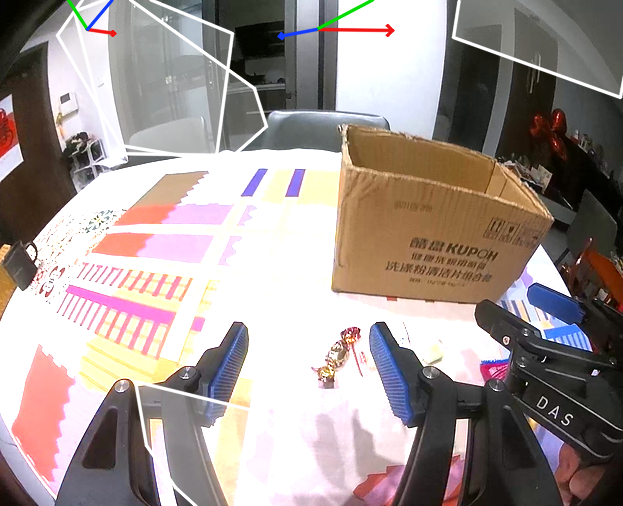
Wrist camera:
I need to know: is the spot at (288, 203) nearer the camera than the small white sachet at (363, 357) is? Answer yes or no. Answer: No
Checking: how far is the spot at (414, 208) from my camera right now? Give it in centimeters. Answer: 17.6 cm
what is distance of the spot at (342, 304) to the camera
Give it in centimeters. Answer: 26.3 cm
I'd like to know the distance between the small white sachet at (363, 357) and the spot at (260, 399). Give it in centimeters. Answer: 10.4 cm
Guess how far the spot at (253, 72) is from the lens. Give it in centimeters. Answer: 259.0 cm
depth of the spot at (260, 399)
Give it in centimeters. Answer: 18.8 cm
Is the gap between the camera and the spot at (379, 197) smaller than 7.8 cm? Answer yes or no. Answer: No
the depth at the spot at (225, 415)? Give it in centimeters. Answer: 17.4 cm
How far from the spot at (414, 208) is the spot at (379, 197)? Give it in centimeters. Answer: 3.1 cm
